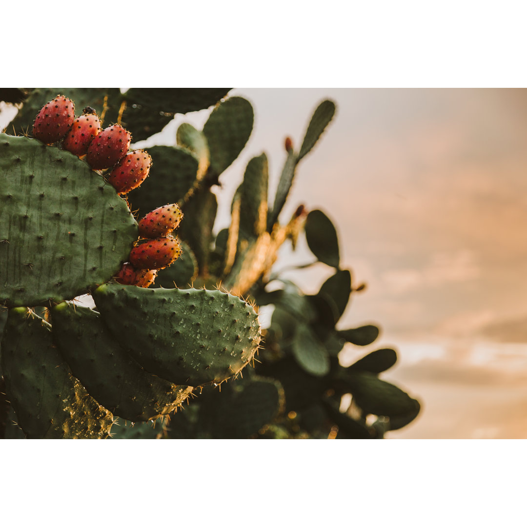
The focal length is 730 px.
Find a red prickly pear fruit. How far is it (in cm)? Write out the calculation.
Location: (155, 253)
Edges: (130, 261), (180, 246)
Size in pixels = √((180 − 130)² + (261 − 246)²) = 52 px
Actual size ≈ 8.0 cm
Distance = focal length × actual size ÷ size in pixels = 730 × 8.0 ÷ 52 = 112.3 cm
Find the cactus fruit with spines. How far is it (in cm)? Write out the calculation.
Location: (53, 120)
Edges: (39, 140), (69, 99)
Size in pixels = √((69 − 39)² + (140 − 99)²) = 51 px
Actual size ≈ 7.6 cm
Distance = focal length × actual size ÷ size in pixels = 730 × 7.6 ÷ 51 = 108.8 cm
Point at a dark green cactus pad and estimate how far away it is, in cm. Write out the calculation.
Location: (181, 331)
Edges: (97, 307), (255, 350)
Size in pixels = √((255 − 97)² + (350 − 307)²) = 164 px
Actual size ≈ 24.0 cm
Distance = focal length × actual size ÷ size in pixels = 730 × 24.0 ÷ 164 = 106.8 cm
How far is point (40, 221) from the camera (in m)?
1.075
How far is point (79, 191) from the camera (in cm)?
110.2
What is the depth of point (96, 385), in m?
1.104
